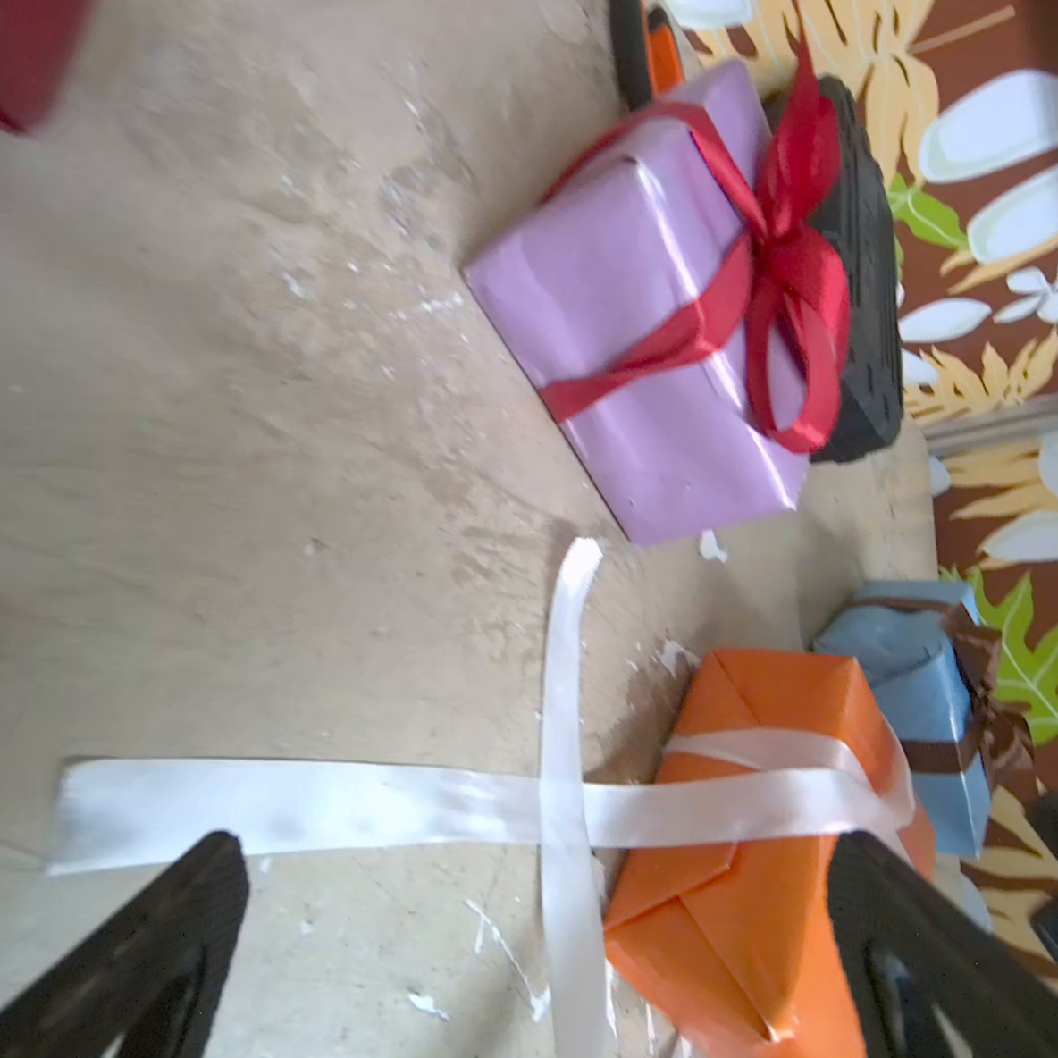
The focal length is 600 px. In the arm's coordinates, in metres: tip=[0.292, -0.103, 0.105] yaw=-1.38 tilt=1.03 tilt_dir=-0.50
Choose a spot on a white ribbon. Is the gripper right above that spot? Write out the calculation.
White ribbon: at (137, 811)
Where the gripper would land: (289, 801)
Offset right in the picture ≈ -0.034 m
Offset up in the picture ≈ 0.002 m
Picture right, in the arm's axes = (cos(yaw), sin(yaw)) = (cos(-1.38), sin(-1.38)) = (0.190, -0.982)
Picture up, in the arm's axes = (-sin(yaw), cos(yaw)) = (0.982, 0.190)
Move = offset right × picture right + offset up × picture up = -0.034 × (0.190, -0.982) + 0.002 × (0.982, 0.190) = (-0.004, 0.034) m
Target = tip + move = (0.292, -0.103) + (-0.004, 0.034) = (0.288, -0.069) m
Length of the move = √((-0.004)² + 0.034²) = 0.034 m
Lined up (within 0.02 m)? 0.034 ≥ 0.02, so no
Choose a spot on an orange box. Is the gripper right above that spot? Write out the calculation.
Orange box: at (721, 945)
Where the gripper would land: (289, 801)
Offset right in the picture ≈ 0.127 m
Offset up in the picture ≈ -0.051 m
Picture right, in the arm's axes = (cos(yaw), sin(yaw)) = (cos(-1.38), sin(-1.38)) = (0.190, -0.982)
Picture up, in the arm's axes = (-sin(yaw), cos(yaw)) = (0.982, 0.190)
Move = offset right × picture right + offset up × picture up = 0.127 × (0.190, -0.982) + (-0.051) × (0.982, 0.190) = (-0.026, -0.134) m
Target = tip + move = (0.292, -0.103) + (-0.026, -0.134) = (0.266, -0.237) m
Length of the move = √((-0.026)² + (-0.134)²) = 0.136 m
Lined up (within 0.02 m)? 0.136 ≥ 0.02, so no
